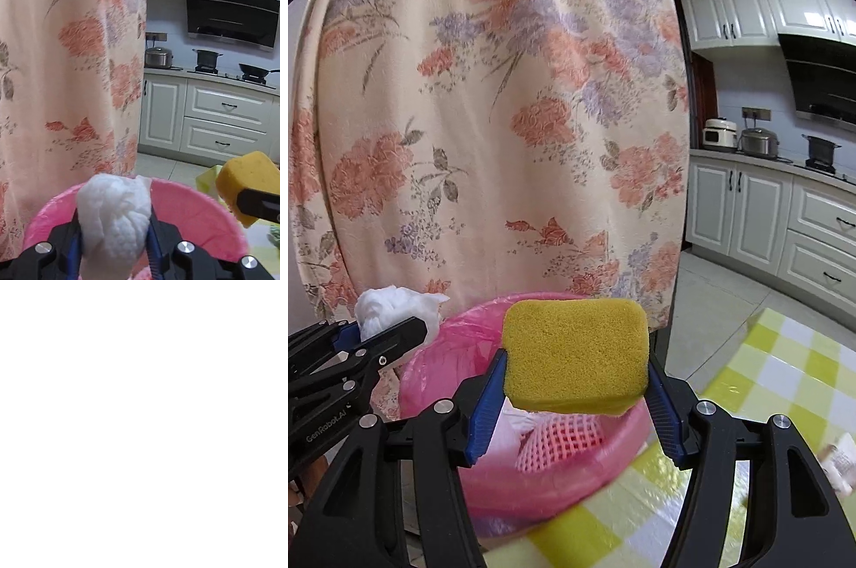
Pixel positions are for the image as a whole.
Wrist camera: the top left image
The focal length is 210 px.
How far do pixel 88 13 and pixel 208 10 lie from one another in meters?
1.911

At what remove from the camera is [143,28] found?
585 mm

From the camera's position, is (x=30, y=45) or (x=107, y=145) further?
(x=107, y=145)

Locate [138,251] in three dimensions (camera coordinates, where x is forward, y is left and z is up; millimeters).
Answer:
(95, -1, -54)

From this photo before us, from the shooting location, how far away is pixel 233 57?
196.4 centimetres

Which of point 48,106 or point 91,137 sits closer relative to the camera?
point 48,106

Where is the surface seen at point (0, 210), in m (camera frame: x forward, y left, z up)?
(0.195, 0.156, -0.078)

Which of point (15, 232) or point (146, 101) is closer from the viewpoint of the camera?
point (15, 232)

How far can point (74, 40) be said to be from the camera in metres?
0.294

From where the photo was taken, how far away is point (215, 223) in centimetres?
25.0

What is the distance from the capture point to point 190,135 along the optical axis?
1829 mm

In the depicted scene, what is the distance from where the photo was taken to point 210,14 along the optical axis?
1.733 m

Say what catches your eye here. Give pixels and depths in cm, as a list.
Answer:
- white crumpled wad (113, 232): 9.3 cm
- open pink-lined trash bin (188, 204): 29.1 cm

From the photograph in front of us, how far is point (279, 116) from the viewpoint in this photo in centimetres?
150.7

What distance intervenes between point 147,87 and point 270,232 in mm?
1647

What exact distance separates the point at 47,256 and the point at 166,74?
5.874 feet

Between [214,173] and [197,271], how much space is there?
49.4cm

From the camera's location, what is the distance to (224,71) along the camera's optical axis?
2037 mm
